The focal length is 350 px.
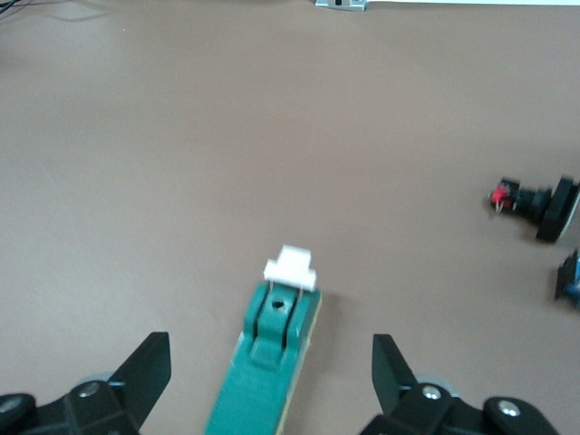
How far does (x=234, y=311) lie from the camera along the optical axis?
29.6 cm

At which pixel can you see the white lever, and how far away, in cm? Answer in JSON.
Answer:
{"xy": [291, 268], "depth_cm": 25.9}

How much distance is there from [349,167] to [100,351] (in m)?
0.287

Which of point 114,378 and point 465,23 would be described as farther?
point 465,23

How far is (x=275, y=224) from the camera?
0.342m

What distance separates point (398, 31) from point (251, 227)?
1.261 ft

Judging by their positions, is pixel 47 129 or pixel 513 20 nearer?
pixel 47 129

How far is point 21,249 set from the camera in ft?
1.158

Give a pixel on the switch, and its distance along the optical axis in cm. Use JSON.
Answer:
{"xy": [272, 372], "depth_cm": 23.6}

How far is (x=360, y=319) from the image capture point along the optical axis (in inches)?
11.09

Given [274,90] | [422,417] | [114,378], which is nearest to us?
[422,417]

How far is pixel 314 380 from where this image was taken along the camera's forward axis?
25.9 cm

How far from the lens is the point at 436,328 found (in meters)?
0.272

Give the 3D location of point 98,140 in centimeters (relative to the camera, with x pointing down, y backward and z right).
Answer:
(-10.1, -43.8, -24.4)

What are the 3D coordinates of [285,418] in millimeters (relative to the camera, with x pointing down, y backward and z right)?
(139, -246, -5)

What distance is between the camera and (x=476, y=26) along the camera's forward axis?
0.500 metres

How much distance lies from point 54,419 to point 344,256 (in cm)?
24.5

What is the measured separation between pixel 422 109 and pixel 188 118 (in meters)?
0.289

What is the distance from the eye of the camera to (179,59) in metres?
0.526
